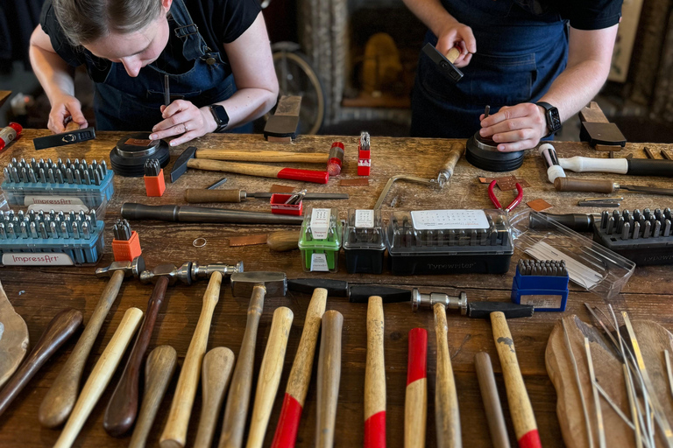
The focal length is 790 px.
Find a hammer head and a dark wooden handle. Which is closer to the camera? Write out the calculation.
Hammer head: at (257, 280), depth ≈ 107.7 cm
Dark wooden handle: at (132, 371), depth ≈ 95.2 cm
Comparison: 95.2 < 107.7
Answer: dark wooden handle
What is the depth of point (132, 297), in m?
1.095
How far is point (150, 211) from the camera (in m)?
1.246
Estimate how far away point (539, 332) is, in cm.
103.5
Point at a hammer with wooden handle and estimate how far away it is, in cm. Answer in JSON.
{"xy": [83, 346], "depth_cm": 99.2}
